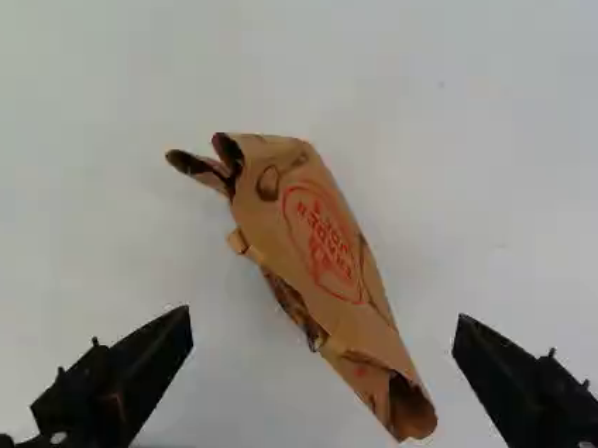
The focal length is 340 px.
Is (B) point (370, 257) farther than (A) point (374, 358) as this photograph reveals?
Yes

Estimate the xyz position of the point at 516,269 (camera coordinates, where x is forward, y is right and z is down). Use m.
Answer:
(0.662, 0.448, 0.095)

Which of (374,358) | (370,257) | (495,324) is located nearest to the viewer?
(374,358)

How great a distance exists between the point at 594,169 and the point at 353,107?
0.508 meters

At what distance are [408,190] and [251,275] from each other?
342 millimetres

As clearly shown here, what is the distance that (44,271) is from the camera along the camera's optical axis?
63.5 centimetres

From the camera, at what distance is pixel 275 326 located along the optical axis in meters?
0.658

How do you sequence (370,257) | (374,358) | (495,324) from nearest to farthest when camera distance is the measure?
(374,358) → (370,257) → (495,324)

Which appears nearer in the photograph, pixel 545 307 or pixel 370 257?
pixel 370 257

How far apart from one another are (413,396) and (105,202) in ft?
1.943

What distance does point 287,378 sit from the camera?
26.29 inches

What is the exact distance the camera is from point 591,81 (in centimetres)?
63.4

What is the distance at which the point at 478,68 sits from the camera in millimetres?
627

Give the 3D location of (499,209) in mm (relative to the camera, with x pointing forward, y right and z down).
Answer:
(651, 399, -29)

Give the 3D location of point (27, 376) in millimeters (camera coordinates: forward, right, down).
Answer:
(649, -518, 294)

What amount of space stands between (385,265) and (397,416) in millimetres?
349

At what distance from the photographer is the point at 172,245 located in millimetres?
638

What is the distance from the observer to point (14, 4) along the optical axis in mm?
596

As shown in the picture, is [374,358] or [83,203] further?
[83,203]

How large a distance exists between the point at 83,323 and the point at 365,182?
59.3cm

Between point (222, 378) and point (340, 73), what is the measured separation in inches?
24.52

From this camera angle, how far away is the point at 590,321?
676 millimetres

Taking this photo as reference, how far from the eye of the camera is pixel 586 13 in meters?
0.624
